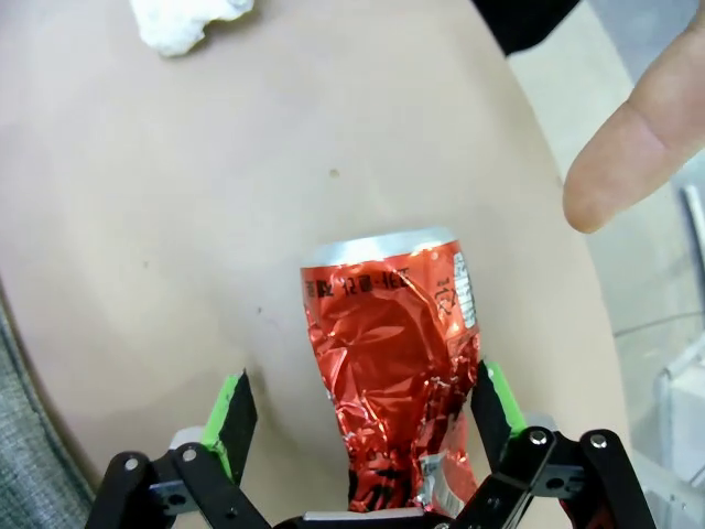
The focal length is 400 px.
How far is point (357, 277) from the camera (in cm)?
11.2
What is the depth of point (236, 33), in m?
0.149
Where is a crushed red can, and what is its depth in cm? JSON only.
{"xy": [391, 353], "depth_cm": 11.3}
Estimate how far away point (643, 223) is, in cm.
108.5
